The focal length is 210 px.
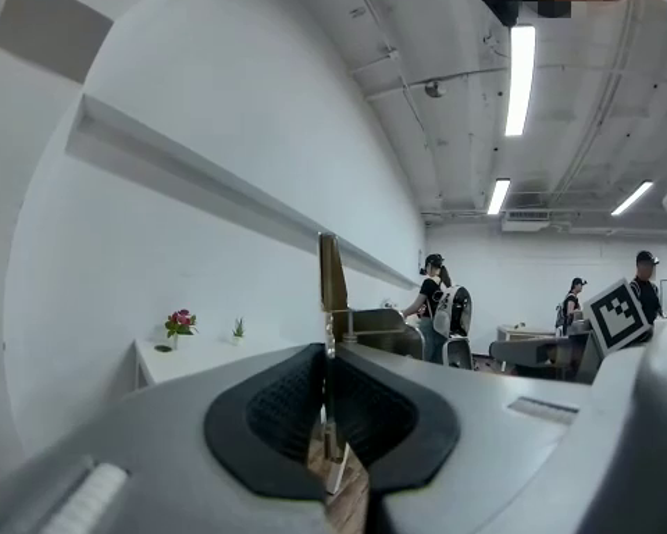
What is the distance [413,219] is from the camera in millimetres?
3703

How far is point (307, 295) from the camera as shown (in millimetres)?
1486

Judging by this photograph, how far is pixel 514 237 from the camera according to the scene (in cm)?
401.3

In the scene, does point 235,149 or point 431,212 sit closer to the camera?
point 235,149

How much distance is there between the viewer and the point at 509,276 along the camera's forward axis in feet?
13.137

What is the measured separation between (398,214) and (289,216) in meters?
2.008

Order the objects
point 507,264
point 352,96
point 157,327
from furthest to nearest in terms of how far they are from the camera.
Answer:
point 507,264 > point 352,96 > point 157,327

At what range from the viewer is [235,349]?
0.870 metres

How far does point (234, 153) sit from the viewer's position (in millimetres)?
729

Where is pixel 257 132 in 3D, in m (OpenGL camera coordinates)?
(-0.348, 0.613, -0.810)

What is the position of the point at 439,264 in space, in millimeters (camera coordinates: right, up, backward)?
(973, 5, -1820)

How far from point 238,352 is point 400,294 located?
10.976 ft

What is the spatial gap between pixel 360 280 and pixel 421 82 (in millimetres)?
2087

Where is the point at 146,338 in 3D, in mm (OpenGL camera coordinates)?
(-724, -303, -641)

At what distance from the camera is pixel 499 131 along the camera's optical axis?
6.807 ft

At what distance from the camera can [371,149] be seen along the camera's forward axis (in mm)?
1941

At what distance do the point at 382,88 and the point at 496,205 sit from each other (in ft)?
9.336

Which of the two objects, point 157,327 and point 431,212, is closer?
point 157,327

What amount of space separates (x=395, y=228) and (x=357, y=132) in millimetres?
1388

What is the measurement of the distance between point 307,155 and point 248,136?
1.404 feet

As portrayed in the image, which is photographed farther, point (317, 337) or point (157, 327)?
point (317, 337)

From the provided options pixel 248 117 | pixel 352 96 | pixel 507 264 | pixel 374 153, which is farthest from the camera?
pixel 507 264

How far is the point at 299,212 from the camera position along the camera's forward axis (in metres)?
1.105
